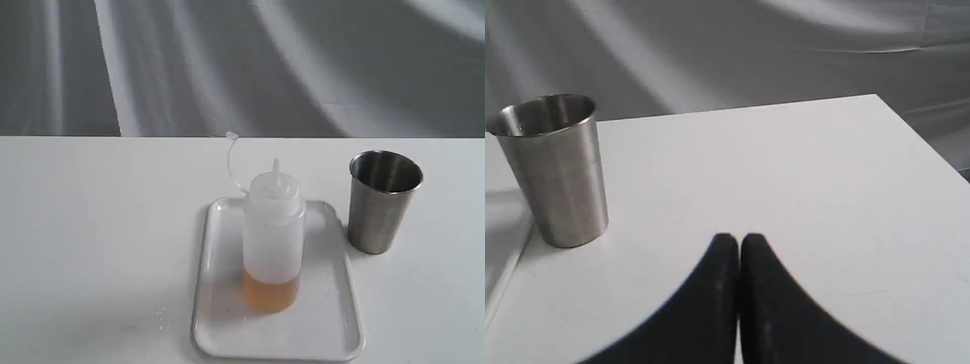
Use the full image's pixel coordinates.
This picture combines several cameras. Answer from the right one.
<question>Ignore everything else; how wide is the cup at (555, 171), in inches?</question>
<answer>2.9in</answer>
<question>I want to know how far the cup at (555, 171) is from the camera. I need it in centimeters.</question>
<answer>37.5cm</answer>
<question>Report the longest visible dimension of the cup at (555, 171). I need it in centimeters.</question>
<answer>14.2cm</answer>
